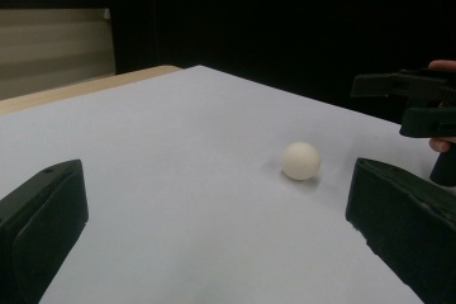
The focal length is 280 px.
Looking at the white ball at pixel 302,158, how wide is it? 3.7 cm.
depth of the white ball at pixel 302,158 27.6 cm.
